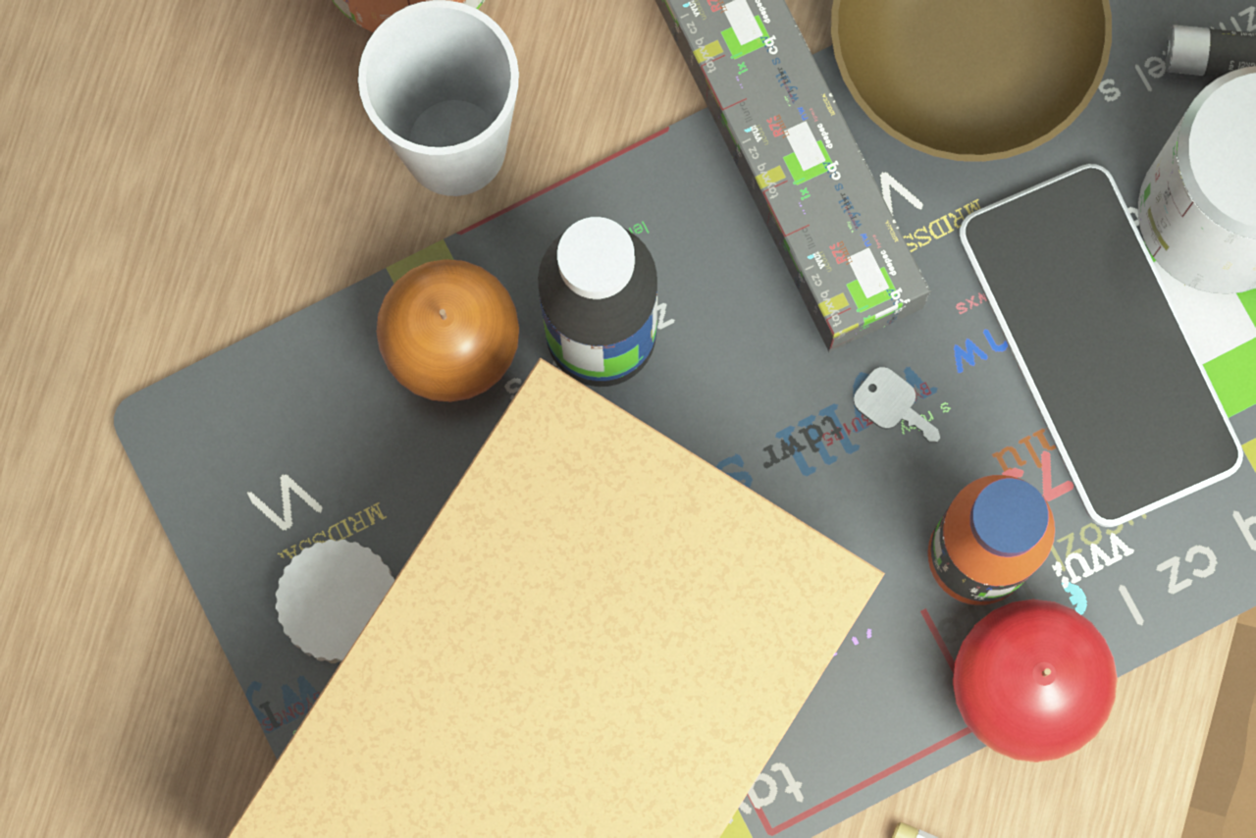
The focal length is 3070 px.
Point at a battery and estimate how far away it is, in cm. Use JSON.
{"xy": [1208, 51], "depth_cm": 135.3}
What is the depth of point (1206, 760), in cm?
198.9
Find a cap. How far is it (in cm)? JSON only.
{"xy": [331, 597], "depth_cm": 131.9}
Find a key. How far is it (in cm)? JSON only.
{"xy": [891, 403], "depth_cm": 134.4}
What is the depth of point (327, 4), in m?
1.38
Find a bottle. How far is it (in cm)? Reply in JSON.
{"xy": [599, 302], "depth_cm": 122.1}
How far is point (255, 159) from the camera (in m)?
1.37
